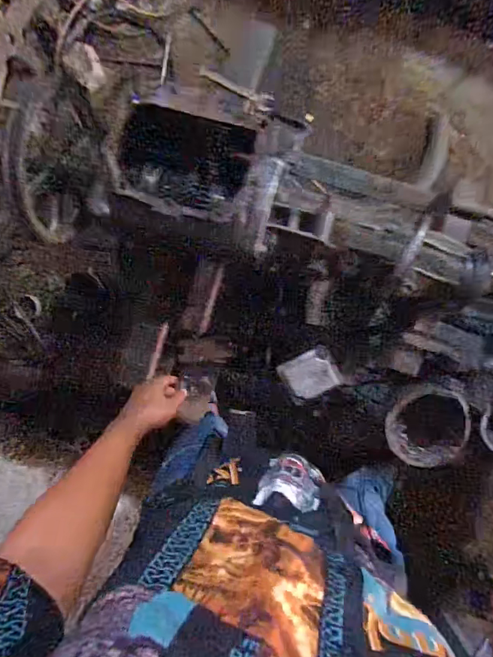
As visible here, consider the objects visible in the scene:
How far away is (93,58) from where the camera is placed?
1.340m

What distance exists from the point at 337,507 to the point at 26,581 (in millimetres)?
335

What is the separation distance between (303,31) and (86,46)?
64.9 cm

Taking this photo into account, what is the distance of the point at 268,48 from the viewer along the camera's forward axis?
143.0cm

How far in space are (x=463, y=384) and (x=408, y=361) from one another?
0.087m

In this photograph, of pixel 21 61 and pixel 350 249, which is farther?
pixel 21 61

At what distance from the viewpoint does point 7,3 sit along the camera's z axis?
1256 millimetres

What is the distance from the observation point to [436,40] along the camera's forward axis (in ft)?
4.563

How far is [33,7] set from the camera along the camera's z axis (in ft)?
4.323

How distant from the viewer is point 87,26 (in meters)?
1.378

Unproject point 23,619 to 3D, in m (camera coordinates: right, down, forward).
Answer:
(-0.139, 0.182, 0.261)

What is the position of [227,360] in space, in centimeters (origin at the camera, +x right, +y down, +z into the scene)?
(-3.2, 5.7, 75.9)

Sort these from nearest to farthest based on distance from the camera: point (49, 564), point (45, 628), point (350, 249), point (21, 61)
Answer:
point (45, 628) < point (49, 564) < point (350, 249) < point (21, 61)

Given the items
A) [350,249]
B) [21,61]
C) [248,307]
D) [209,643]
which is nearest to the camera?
[209,643]

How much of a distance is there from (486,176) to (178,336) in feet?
4.004

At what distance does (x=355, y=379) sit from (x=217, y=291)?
265 mm

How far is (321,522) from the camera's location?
445 millimetres

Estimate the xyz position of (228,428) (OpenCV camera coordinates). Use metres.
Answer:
(-0.031, 0.175, 0.755)

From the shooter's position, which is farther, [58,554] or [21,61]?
[21,61]

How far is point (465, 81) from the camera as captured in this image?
1.418 metres

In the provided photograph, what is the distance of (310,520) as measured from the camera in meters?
0.435

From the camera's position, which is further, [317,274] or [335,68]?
[335,68]

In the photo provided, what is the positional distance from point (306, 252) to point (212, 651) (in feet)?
1.915
